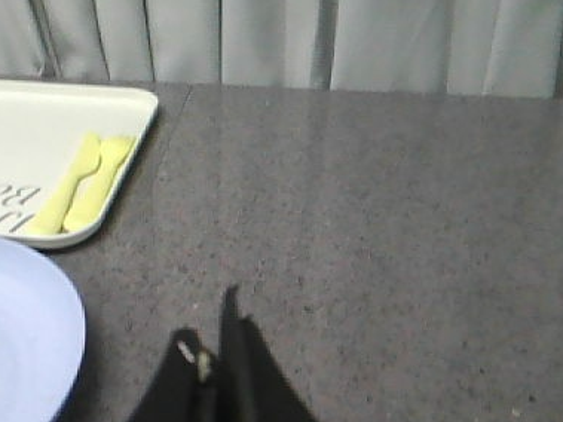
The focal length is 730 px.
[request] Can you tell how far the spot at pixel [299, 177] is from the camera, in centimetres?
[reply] about 58.8 centimetres
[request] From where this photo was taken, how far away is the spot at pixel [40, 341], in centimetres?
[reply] about 39.0 centimetres
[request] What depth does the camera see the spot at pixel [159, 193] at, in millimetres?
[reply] about 553 millimetres
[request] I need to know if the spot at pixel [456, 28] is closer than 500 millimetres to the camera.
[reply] no
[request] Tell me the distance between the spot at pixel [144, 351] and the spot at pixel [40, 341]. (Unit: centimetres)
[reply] about 5.7 centimetres
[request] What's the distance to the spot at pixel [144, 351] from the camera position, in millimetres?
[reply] about 406 millimetres
